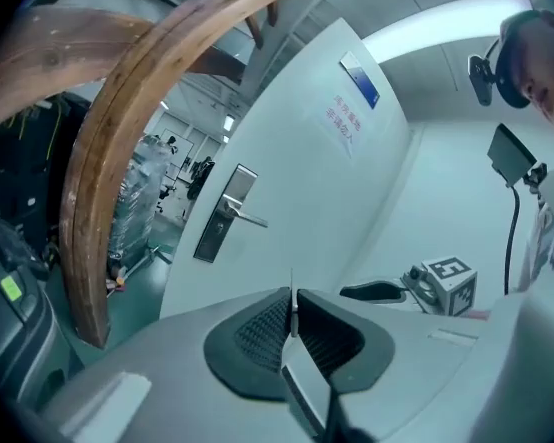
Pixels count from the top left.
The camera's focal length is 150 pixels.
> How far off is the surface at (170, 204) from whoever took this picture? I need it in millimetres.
2788mm.
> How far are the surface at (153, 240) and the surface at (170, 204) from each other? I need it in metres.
1.620m.
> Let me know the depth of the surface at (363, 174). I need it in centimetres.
62.2cm.
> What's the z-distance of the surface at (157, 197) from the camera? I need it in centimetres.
104.2cm.
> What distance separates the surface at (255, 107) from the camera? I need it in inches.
14.8in.
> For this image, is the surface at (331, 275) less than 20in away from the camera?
No.
